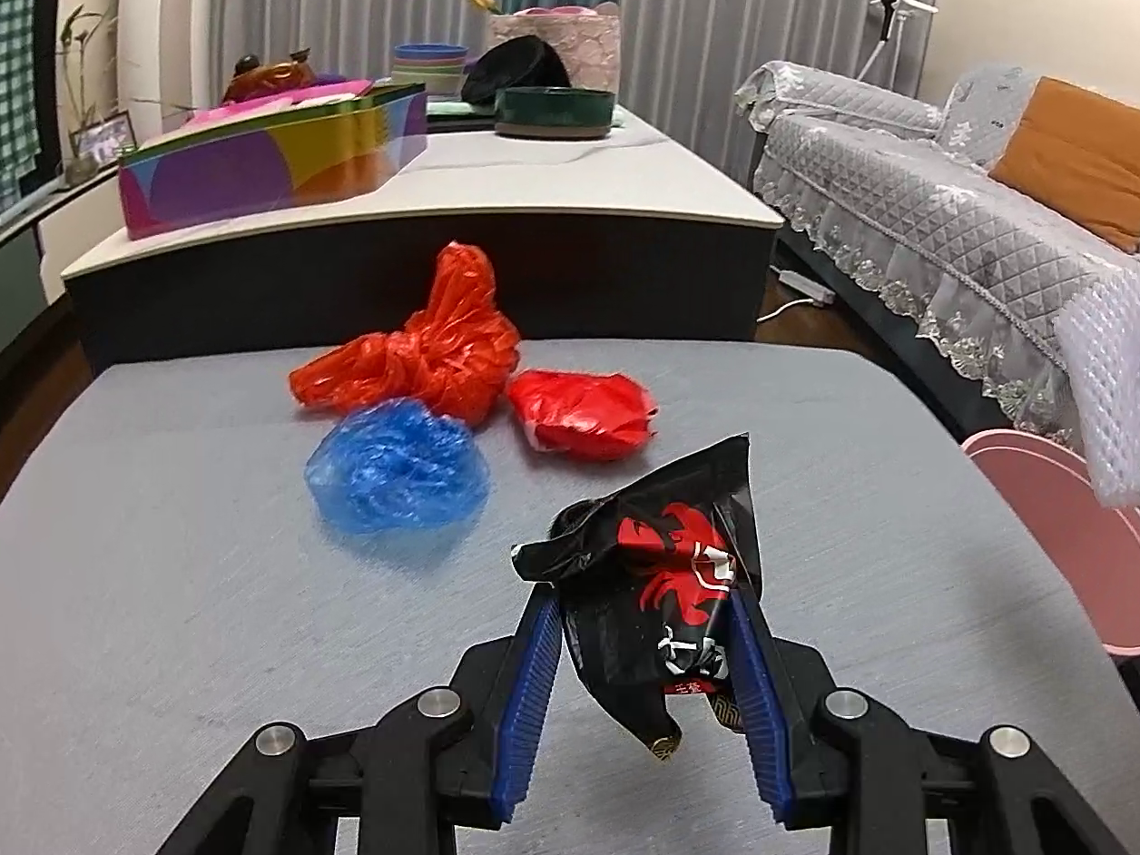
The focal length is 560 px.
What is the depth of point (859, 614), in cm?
23.8
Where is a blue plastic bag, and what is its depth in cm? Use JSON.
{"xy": [397, 475], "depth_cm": 24.9}
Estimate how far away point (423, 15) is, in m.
1.42
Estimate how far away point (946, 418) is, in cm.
92.5
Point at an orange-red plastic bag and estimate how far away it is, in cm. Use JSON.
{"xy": [428, 347], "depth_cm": 28.0}
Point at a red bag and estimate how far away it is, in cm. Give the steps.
Position in the image: (581, 410)
Edges: (512, 412), (652, 420)
Apparent size = √((652 - 512)² + (420 - 412)²) = 140 px
True size ≈ 7.3 cm
Depth = focal length · true size / apparent size = 560 · 7.3 / 140 = 29.2 cm
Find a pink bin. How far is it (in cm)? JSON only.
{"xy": [1090, 538], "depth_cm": 42.4}
